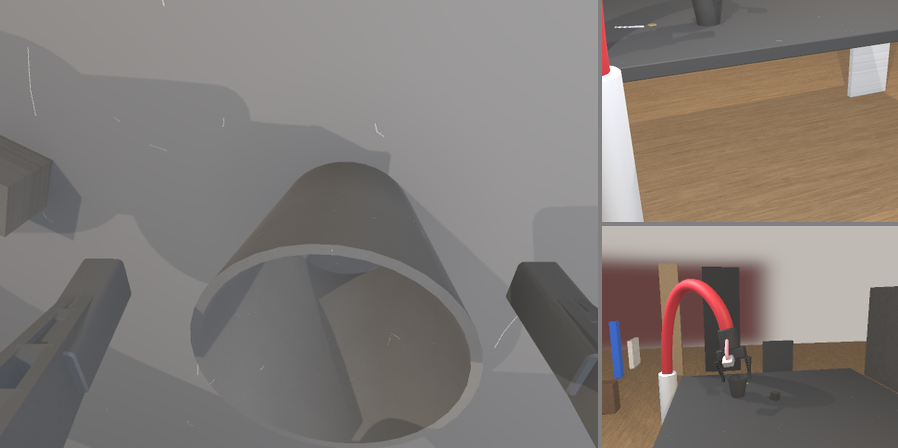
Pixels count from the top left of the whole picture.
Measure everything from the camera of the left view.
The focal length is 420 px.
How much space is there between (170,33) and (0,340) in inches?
9.69

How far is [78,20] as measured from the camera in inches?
6.32

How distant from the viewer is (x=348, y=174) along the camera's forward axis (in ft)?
0.510

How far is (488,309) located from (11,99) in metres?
0.237

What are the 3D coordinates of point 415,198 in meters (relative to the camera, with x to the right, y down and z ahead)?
(0.048, -0.011, 0.178)

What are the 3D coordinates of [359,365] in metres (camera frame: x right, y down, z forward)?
(0.023, 0.054, 0.161)

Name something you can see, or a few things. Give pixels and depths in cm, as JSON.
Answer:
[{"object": "cup", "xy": [339, 318], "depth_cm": 18.0}]

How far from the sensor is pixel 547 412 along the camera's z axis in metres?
0.231

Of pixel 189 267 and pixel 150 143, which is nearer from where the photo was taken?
pixel 150 143

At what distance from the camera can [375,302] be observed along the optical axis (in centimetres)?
18.0

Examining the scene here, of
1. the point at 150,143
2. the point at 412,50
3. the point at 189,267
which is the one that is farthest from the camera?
the point at 189,267

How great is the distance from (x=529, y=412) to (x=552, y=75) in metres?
0.182

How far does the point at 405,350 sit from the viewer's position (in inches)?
6.06

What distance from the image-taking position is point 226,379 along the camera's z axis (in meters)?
0.139

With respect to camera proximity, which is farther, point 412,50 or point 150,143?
point 150,143

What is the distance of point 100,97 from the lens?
0.577ft

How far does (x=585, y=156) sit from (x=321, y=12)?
0.361 ft

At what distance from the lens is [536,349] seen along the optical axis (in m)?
0.210
